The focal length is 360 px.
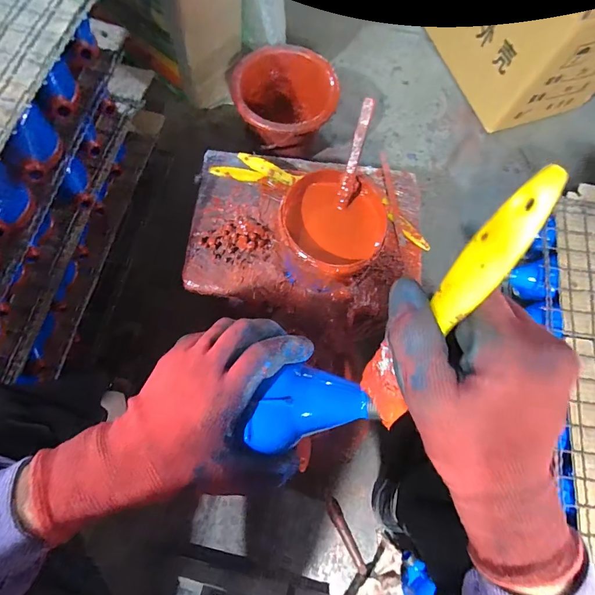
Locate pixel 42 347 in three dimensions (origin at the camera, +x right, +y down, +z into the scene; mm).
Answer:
(-401, 79, 564)

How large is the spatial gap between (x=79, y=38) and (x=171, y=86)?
1.392ft

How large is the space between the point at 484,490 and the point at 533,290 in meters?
0.563

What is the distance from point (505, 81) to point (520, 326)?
918 millimetres

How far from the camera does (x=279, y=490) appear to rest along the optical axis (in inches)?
26.17

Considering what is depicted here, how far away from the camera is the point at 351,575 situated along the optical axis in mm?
625

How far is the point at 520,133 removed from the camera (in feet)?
3.058

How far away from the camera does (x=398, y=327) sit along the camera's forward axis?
0.177m

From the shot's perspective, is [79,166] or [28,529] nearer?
[28,529]

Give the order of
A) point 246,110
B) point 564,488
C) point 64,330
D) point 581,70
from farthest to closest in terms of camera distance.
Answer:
1. point 581,70
2. point 246,110
3. point 64,330
4. point 564,488

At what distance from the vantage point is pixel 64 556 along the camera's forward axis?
302mm

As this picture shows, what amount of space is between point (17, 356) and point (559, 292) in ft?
2.757

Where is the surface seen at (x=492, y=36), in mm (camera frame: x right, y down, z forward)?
(445, -595, 820)

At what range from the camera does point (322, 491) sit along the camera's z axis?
662 millimetres

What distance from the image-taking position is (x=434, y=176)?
88.1 cm

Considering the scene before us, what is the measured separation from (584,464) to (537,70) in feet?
2.502

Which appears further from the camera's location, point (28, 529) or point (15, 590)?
point (15, 590)

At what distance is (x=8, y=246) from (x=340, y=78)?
86.1 centimetres

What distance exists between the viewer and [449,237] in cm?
83.5

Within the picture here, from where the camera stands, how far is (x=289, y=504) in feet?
2.161

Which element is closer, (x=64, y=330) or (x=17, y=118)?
(x=17, y=118)

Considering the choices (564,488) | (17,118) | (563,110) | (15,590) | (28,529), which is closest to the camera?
(28,529)

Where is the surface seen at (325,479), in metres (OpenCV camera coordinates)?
(0.052, 0.341, 0.672)
